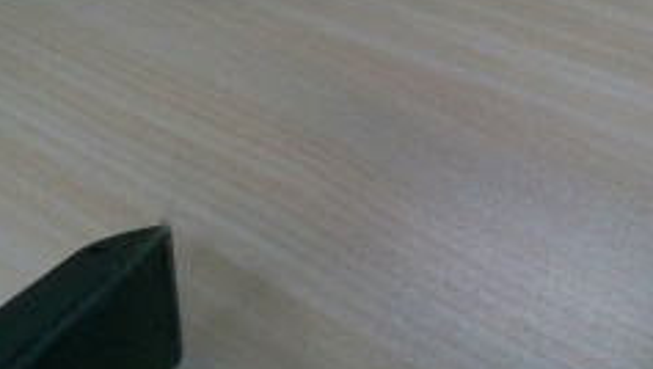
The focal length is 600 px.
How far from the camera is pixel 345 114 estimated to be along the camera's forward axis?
124mm

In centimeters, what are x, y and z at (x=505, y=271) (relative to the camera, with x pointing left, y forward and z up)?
(-3.2, 10.5, -1.6)

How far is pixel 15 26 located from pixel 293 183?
0.077 m

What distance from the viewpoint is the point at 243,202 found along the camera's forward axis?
0.384ft

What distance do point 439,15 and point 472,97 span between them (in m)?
0.023

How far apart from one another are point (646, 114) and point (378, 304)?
2.64 inches

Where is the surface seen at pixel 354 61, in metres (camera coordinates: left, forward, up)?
(-0.006, 0.130, 0.026)

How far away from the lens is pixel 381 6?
0.136 meters

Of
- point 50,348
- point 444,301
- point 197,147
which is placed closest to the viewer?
point 50,348

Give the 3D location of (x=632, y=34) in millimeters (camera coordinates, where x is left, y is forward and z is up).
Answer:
(-67, 125, 33)

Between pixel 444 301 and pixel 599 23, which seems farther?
pixel 599 23

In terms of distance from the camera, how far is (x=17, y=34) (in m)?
0.144

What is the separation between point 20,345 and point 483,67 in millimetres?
100

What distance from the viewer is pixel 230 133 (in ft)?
0.409

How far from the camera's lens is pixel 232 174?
12.0 centimetres

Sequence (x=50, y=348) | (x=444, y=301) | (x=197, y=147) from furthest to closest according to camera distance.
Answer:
(x=197, y=147), (x=444, y=301), (x=50, y=348)

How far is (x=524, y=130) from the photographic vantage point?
0.384 feet

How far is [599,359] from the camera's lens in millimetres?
96

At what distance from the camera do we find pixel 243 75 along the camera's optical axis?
13.1cm

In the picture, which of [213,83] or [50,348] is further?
[213,83]

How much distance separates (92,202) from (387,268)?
5.8cm

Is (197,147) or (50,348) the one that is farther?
(197,147)

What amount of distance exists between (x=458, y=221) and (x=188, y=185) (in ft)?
0.172
